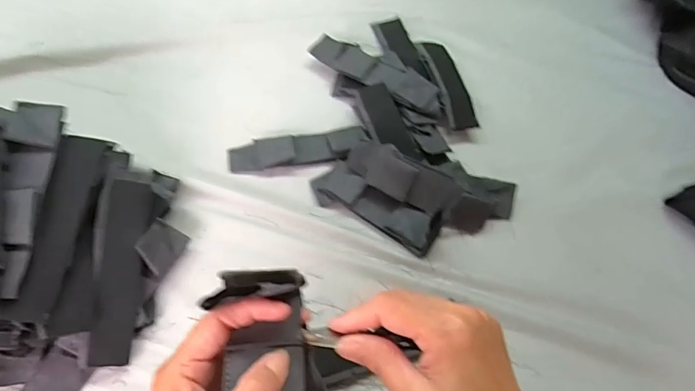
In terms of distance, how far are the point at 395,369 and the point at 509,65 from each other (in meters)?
0.610

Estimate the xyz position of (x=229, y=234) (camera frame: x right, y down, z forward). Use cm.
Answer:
(-13.9, 4.6, 50.8)

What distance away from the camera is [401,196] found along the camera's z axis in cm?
51.1

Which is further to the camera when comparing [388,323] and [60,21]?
[60,21]

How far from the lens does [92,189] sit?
438mm

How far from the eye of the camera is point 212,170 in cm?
54.6

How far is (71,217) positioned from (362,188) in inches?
12.09

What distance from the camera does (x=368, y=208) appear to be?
0.525m

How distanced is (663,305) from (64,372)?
635 mm

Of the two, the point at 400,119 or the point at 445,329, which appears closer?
the point at 445,329

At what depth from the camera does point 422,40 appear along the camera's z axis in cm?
69.1

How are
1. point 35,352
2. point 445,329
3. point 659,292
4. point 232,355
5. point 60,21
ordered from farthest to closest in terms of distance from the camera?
1. point 60,21
2. point 659,292
3. point 35,352
4. point 232,355
5. point 445,329

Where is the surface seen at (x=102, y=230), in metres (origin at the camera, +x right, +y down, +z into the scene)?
(-0.250, 0.036, 0.442)

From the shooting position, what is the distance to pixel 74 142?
1.449 ft

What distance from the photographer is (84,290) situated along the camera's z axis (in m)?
0.419

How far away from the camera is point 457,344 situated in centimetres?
22.7

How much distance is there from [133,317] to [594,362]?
51.3 cm

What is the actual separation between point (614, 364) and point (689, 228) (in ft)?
0.634

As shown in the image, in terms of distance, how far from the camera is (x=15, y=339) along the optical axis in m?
0.398

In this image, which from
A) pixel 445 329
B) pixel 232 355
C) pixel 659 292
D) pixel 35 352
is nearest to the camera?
pixel 445 329

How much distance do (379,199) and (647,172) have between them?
0.359 m

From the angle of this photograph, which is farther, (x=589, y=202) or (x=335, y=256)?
(x=589, y=202)

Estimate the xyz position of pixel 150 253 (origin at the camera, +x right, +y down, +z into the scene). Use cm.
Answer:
(-20.8, 6.1, 45.5)
